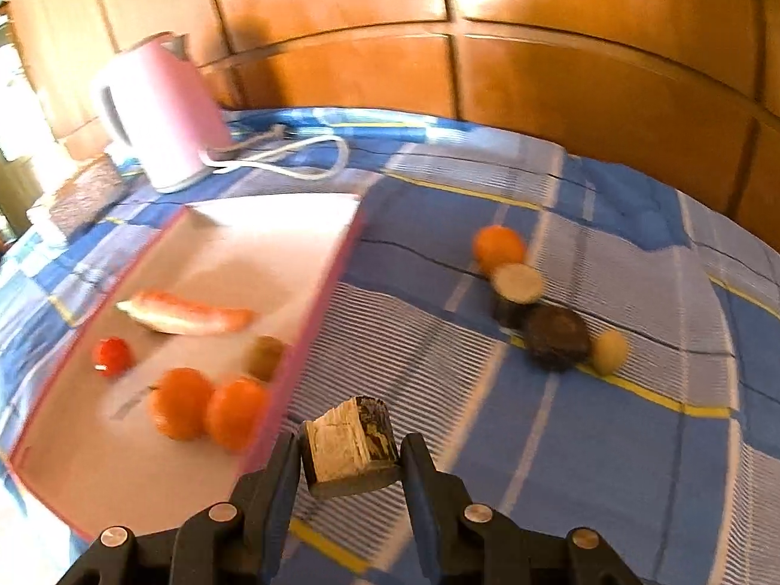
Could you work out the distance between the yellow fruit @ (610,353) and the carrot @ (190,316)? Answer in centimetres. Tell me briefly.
~27.0 centimeters
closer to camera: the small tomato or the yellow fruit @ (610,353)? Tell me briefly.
Looks like the yellow fruit.
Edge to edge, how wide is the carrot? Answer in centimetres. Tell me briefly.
2.5 centimeters
